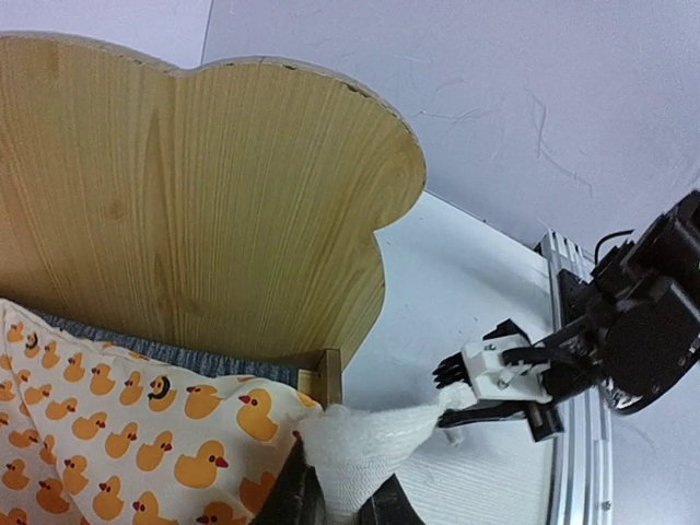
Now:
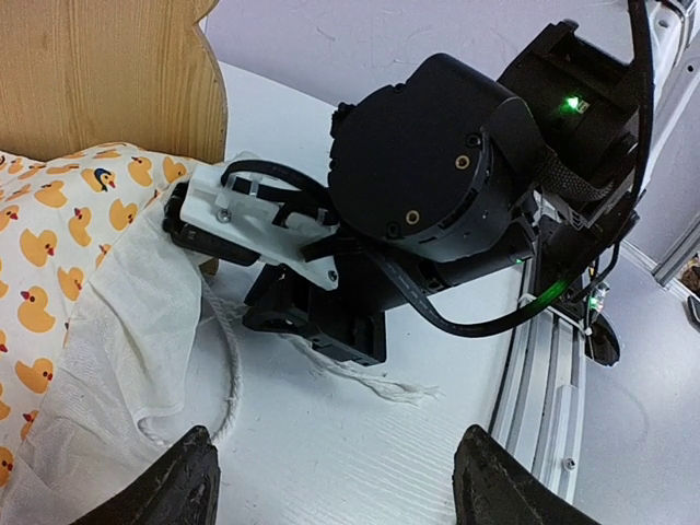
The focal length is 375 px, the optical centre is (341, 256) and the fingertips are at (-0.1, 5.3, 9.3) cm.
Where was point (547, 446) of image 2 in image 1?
[591, 492]
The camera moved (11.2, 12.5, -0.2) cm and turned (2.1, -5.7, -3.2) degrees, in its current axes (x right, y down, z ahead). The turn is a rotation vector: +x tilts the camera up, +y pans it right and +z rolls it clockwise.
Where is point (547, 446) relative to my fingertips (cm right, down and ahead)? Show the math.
In image 1: (591, 492)
Lens distortion: too large to triangulate
Estimated depth ≈ 24.8 cm
Right of the camera ≈ 17.0 cm
Down from the camera ≈ 15.6 cm
From the fingertips = (right, down, depth) - fingertips = (17.0, 15.6, 24.8) - (-0.1, 5.3, 9.3) = (17.1, 10.3, 15.5) cm
Is that point where the fingertips would close? no
